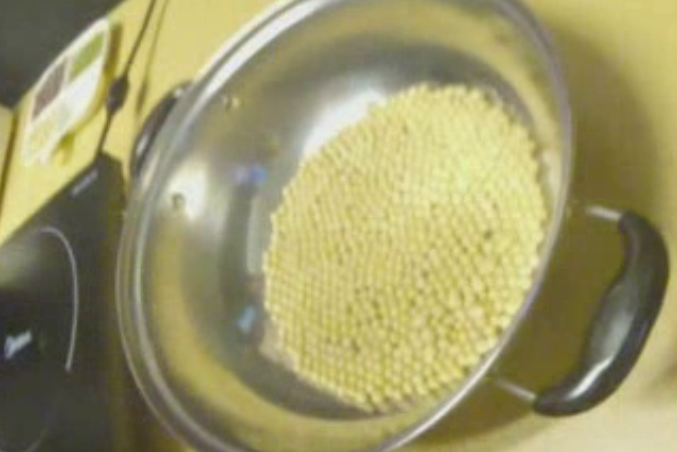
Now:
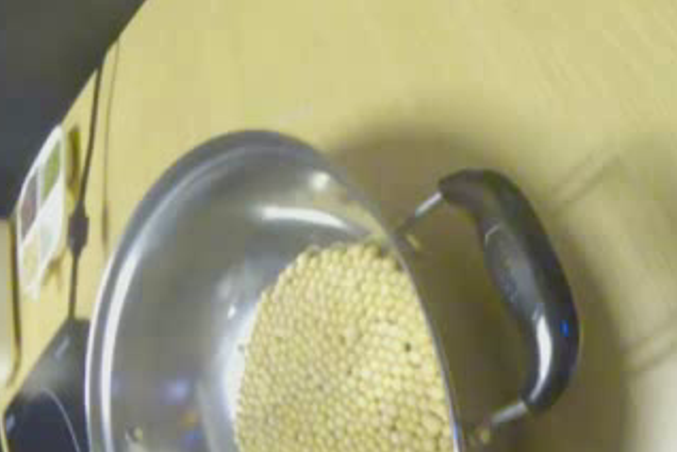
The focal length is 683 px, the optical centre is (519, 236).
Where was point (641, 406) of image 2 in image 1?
[664, 184]
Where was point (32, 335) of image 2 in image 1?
[22, 203]
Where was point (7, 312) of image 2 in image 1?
out of view
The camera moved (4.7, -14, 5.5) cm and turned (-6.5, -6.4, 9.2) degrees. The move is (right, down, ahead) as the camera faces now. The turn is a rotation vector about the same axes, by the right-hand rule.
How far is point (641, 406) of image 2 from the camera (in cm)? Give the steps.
Match in image 1: (664, 184)
Lens distortion: too large to triangulate
Depth ~ 23.2 cm
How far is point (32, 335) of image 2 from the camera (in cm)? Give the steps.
Match in image 1: (22, 203)
Lens distortion: too large to triangulate
Depth ~ 60.7 cm
